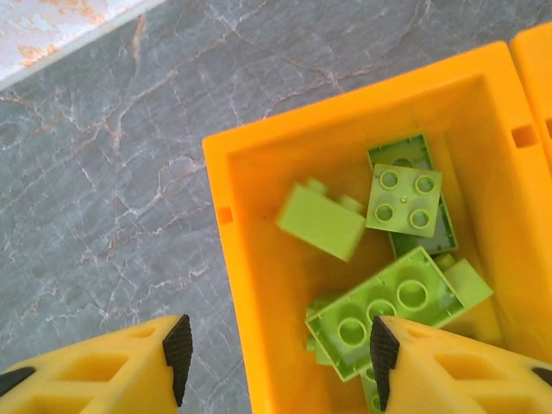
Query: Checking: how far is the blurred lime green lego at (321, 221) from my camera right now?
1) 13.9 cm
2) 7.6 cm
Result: 1
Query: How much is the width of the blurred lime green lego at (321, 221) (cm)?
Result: 2.1 cm
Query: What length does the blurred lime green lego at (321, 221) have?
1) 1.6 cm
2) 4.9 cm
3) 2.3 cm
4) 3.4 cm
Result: 4
